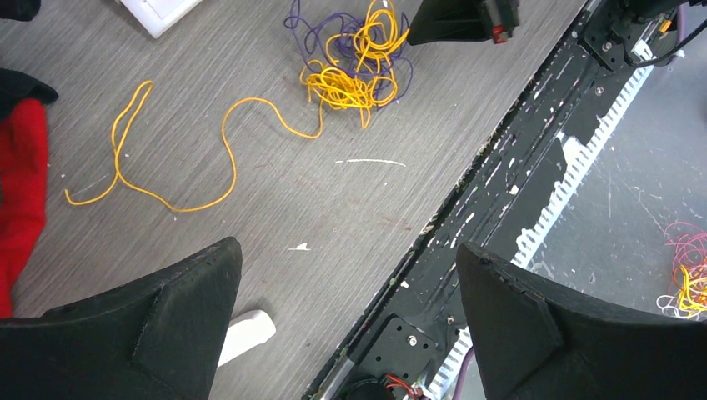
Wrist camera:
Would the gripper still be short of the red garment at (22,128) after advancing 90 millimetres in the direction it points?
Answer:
Yep
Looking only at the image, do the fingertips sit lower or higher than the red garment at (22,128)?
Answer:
Lower
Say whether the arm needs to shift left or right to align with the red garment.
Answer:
Left
